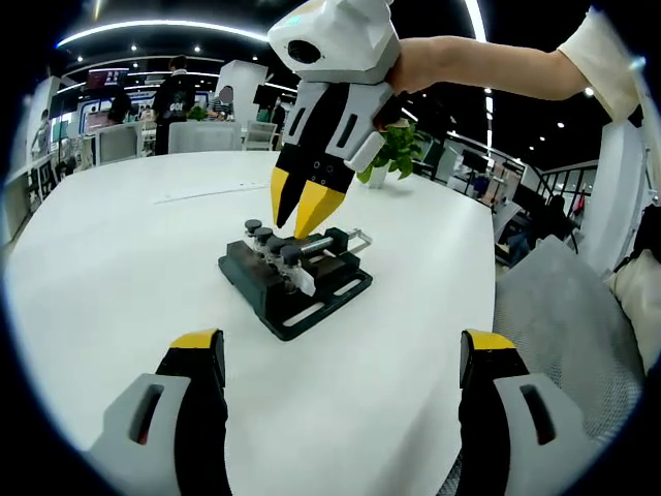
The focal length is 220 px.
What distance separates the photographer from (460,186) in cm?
420.8

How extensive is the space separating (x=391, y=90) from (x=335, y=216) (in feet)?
1.173

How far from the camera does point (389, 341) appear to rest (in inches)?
8.05

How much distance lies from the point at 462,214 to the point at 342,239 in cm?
80.8

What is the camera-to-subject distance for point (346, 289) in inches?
10.34

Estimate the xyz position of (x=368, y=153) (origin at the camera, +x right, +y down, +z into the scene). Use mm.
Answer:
(20, -58, 140)

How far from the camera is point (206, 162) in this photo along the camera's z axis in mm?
669

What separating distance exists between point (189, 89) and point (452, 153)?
17.952 feet

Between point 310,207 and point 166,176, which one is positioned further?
point 166,176

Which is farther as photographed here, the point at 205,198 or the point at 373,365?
the point at 205,198

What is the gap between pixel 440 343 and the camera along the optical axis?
210 millimetres

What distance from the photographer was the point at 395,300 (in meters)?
0.268

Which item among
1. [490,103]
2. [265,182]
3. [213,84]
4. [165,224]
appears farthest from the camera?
[213,84]

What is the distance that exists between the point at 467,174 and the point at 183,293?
5.283 metres

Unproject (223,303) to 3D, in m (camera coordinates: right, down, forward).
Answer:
(-0.118, 0.066, 0.196)

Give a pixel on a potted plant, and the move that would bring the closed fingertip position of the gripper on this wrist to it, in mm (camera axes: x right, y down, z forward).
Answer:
[397, 155], offset (204, -355, 600)

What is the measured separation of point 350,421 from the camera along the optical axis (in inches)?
4.80

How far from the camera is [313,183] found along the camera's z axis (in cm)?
15.1
